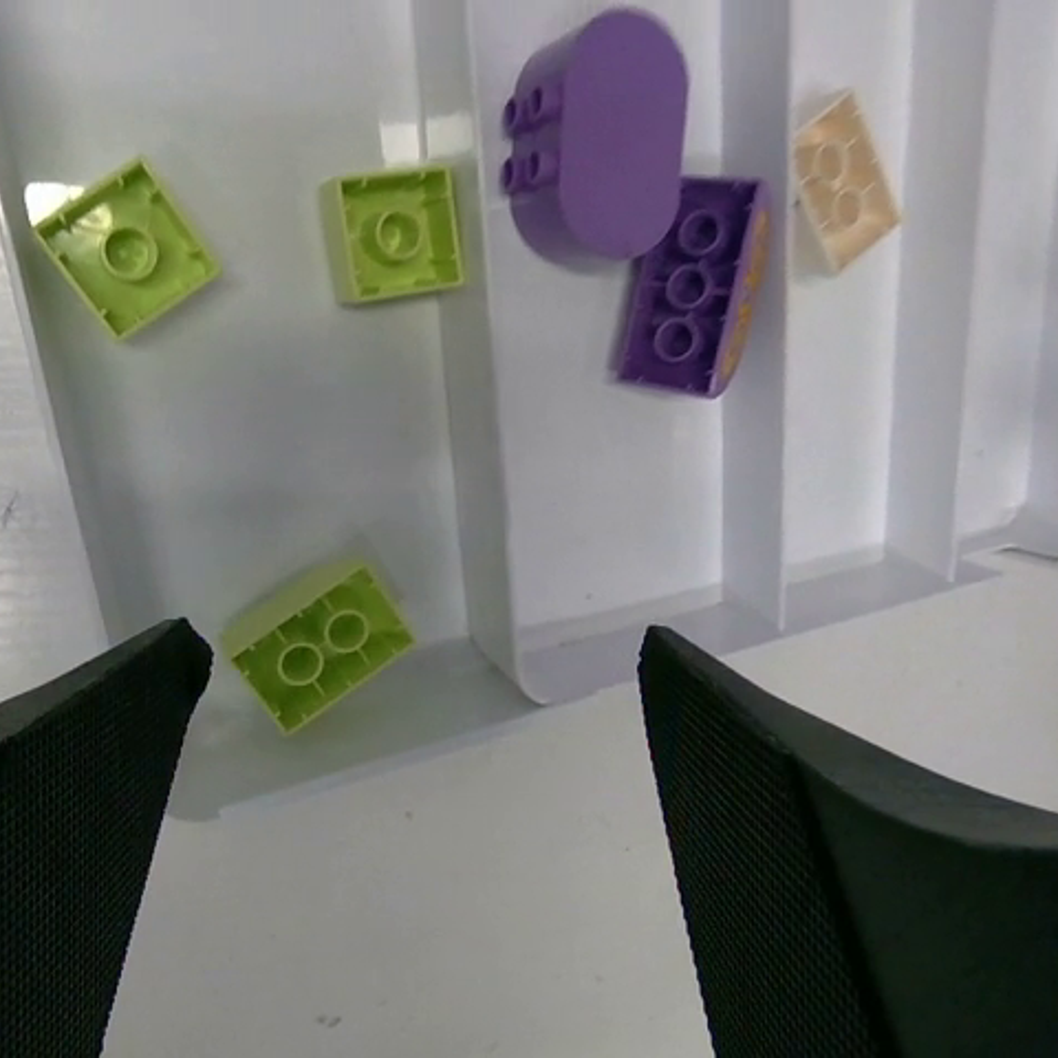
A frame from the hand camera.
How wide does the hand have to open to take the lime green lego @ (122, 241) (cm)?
My estimate is 3.1 centimetres.
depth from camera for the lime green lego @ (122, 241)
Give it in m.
About 0.206 metres from the camera.
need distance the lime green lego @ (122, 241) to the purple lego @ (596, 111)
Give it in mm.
Approximately 126 millimetres.
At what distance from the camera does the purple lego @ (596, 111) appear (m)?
Close to 0.226 metres.
